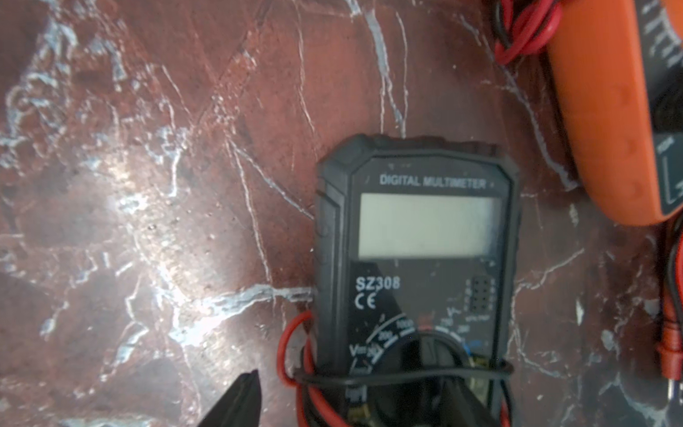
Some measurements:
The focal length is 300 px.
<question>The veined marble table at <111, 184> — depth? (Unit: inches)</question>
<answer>~4.2 in</answer>
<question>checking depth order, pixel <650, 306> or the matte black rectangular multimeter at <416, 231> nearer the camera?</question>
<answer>the matte black rectangular multimeter at <416, 231></answer>
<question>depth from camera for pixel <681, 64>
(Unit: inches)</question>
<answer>~3.8 in</answer>
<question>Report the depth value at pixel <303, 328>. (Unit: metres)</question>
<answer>~0.127 m</answer>
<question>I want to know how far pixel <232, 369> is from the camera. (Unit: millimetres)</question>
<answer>~124 mm</answer>
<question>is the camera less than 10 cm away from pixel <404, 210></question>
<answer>yep</answer>
